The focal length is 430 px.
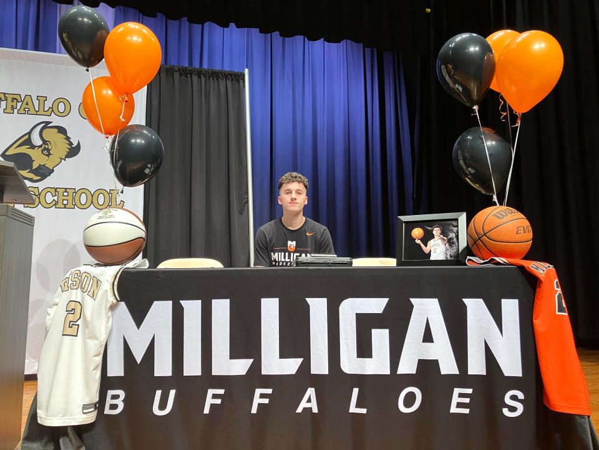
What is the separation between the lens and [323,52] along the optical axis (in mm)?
5055

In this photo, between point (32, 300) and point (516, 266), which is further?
point (32, 300)

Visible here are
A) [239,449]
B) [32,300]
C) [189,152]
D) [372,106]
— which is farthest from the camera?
[372,106]

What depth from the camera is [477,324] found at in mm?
1696

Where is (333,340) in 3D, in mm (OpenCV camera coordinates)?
(135, 458, 1705)

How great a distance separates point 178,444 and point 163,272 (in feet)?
2.16

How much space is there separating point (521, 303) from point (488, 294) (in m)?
0.13

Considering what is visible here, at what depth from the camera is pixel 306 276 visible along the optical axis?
1.74 m

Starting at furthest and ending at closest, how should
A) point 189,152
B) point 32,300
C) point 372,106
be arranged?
point 372,106, point 189,152, point 32,300

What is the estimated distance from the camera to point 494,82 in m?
2.27

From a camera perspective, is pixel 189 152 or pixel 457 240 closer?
pixel 457 240

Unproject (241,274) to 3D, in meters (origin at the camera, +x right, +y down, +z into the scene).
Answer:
(-0.23, 0.20, 1.73)

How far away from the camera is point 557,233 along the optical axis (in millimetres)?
4008

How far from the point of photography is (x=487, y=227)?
5.97ft

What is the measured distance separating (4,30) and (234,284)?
4013mm

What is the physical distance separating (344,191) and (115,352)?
3.67m

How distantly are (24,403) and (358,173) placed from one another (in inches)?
150

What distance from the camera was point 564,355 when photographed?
1607mm

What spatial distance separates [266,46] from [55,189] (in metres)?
2.69

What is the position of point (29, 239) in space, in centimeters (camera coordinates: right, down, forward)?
(-128, 7, 205)

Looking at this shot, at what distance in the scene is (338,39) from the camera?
4.61 meters

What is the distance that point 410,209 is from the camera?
5.21 m
